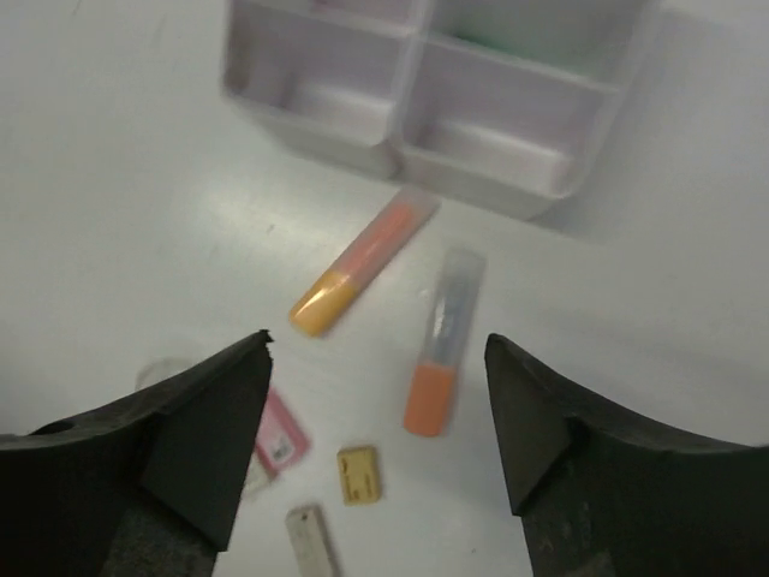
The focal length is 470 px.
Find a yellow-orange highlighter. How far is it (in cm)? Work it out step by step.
Pixel: (410, 209)
Endpoints: (300, 329), (425, 191)
Apparent span = sqrt((425 - 300)^2 + (329 - 191)^2) = 186 px
True span ≈ 11.5 cm
Depth = focal length * true span / apparent span = 470 * 11.5 / 186 = 29.1 cm
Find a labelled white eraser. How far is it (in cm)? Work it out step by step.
Pixel: (308, 535)
Endpoints: (294, 548), (328, 539)
Apparent span = sqrt((328 - 294)^2 + (548 - 539)^2) = 35 px
True span ≈ 2.2 cm
Depth = focal length * true span / apparent span = 470 * 2.2 / 35 = 29.5 cm
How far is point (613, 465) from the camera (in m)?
0.06
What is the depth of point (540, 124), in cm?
26.2
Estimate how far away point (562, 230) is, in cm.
29.6
